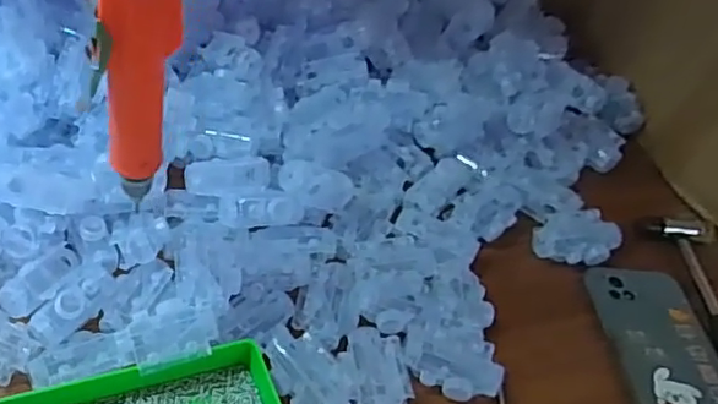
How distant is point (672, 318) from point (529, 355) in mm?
129

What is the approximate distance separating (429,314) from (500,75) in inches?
10.92

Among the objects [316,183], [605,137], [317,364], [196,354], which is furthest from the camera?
[605,137]

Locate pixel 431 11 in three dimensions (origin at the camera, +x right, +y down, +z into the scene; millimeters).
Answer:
(68, -201, 773)

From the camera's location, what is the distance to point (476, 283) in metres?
0.580

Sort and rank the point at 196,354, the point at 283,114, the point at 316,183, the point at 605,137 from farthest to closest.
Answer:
the point at 605,137 → the point at 283,114 → the point at 316,183 → the point at 196,354

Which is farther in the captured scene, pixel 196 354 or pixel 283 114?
pixel 283 114

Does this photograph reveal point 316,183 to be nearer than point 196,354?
No

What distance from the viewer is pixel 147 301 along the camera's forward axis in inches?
18.65

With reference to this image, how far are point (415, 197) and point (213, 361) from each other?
0.252m

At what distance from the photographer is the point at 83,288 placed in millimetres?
458

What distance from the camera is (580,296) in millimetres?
621

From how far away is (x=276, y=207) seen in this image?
21.40 inches

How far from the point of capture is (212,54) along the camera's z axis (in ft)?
2.036

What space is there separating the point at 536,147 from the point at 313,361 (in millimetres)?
332

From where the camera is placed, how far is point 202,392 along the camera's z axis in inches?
17.92

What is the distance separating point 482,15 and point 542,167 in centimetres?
17.0

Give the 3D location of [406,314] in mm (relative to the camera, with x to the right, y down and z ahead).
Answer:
(31, 85, 530)

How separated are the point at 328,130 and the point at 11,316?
32.0 centimetres

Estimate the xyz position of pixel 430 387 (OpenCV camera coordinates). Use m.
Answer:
(0.048, 0.136, 0.514)

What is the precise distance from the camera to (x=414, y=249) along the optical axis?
0.586m

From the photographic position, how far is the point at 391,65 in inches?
28.02

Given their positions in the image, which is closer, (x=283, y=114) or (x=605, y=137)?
(x=283, y=114)
